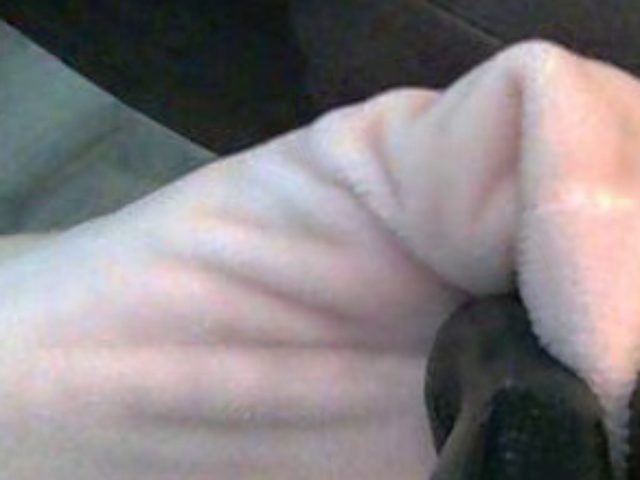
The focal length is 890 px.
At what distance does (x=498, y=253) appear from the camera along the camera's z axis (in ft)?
0.301

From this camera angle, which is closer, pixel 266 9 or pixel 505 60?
pixel 505 60

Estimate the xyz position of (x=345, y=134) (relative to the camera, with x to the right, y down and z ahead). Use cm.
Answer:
(0.3, -1.3, 11.2)

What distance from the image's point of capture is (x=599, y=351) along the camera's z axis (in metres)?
0.075

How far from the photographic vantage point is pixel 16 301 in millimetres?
127

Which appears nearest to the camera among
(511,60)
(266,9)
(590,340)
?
(590,340)

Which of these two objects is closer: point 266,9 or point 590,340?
point 590,340

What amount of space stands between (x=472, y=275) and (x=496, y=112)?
1.8 cm

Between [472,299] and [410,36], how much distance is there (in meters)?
0.202

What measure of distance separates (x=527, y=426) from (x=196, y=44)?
324 millimetres

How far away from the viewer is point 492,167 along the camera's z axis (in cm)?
9.4

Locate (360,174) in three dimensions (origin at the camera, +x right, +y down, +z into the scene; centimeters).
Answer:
(0.5, -0.8, 10.8)

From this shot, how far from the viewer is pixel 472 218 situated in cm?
9.5

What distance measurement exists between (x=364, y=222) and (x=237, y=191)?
2.0 cm

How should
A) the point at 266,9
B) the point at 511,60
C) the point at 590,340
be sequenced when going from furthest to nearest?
the point at 266,9
the point at 511,60
the point at 590,340

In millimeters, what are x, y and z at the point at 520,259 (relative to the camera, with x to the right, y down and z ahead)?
(20, 2, 86)

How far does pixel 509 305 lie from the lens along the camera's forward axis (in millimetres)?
88

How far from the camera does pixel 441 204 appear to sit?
9.9 centimetres

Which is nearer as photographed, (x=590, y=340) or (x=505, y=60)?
(x=590, y=340)

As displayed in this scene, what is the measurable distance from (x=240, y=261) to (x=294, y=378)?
16 millimetres

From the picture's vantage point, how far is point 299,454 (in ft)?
0.365

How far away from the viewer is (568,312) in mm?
77
